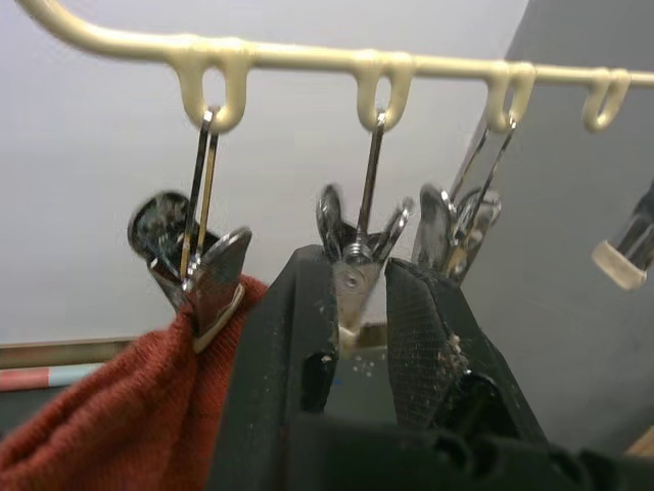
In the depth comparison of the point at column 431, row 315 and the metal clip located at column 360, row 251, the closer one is the point at column 431, row 315.
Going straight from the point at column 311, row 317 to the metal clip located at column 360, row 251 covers 5 cm.
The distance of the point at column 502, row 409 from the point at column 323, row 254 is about 5 cm.
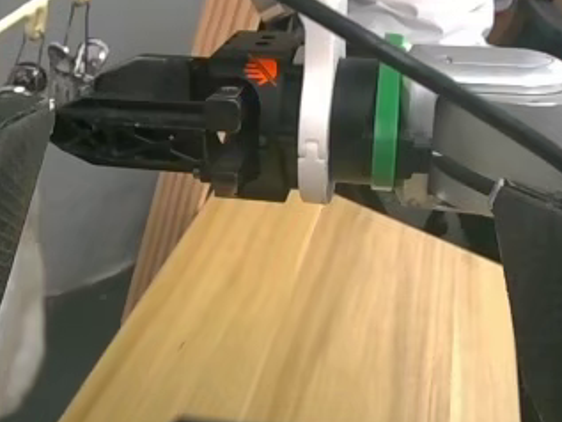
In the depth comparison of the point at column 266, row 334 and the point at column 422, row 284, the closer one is the point at column 266, row 334.
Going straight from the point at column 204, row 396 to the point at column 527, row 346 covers 37 cm.
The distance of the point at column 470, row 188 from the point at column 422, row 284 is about 32 cm.
